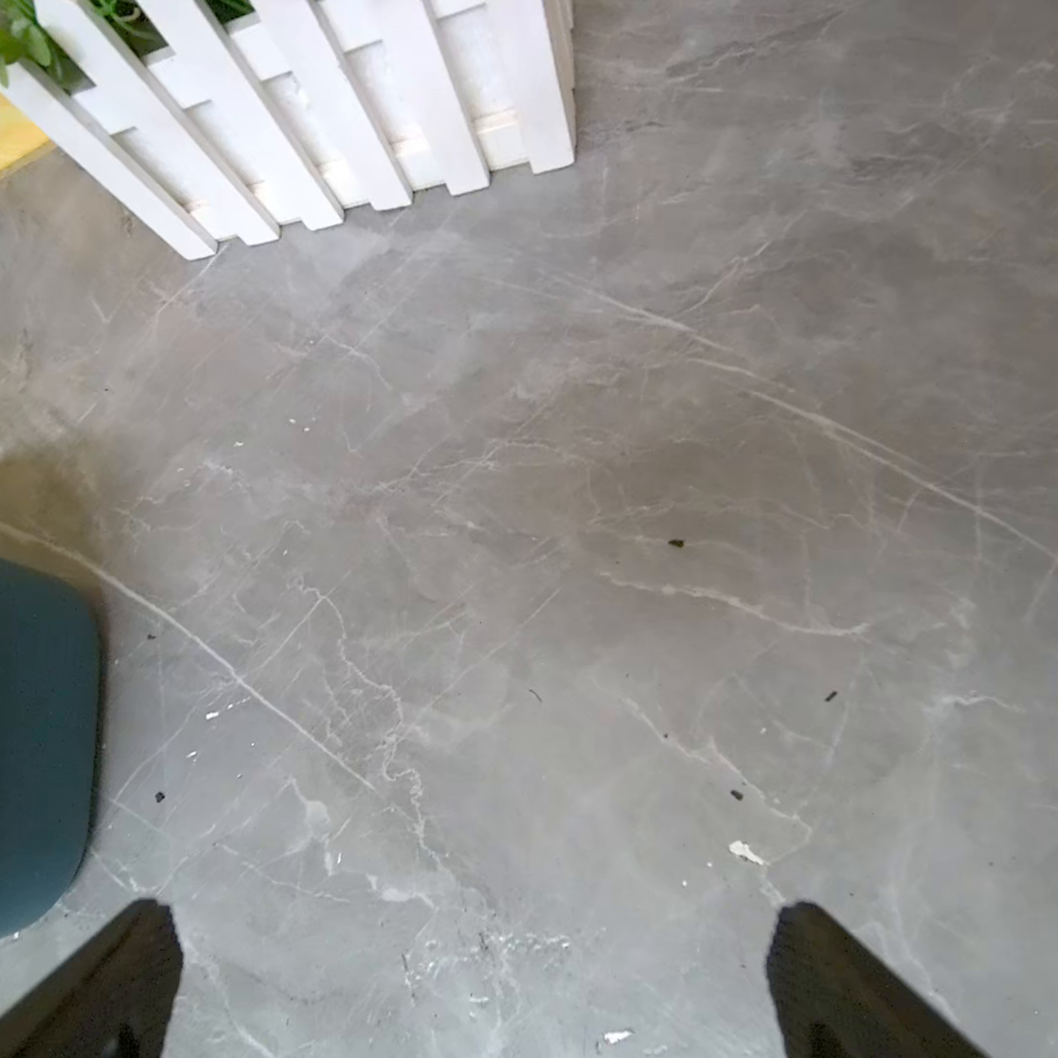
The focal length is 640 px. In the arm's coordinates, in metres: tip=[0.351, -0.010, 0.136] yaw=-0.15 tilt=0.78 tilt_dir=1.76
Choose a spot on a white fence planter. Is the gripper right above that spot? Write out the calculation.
White fence planter: at (300, 112)
Going straight down, the gripper lands at: (587, 833)
Offset right in the image ≈ -0.096 m
Offset up in the image ≈ 0.256 m
Image right, in the arm's axes = (cos(yaw), sin(yaw)) = (cos(-0.15), sin(-0.15)) = (0.989, -0.149)
Image up, in the arm's axes = (-sin(yaw), cos(yaw)) = (0.149, 0.989)
Move = offset right · image right + offset up · image up = -0.096 · (0.989, -0.149) + 0.256 · (0.149, 0.989) = (-0.057, 0.267) m
Target = tip + move = (0.351, -0.010) + (-0.057, 0.267) = (0.294, 0.257) m
Distance to move = √((-0.057)² + 0.267²) = 0.273 m
Lined up (within 0.02 m)? 0.273 ≥ 0.02, so no
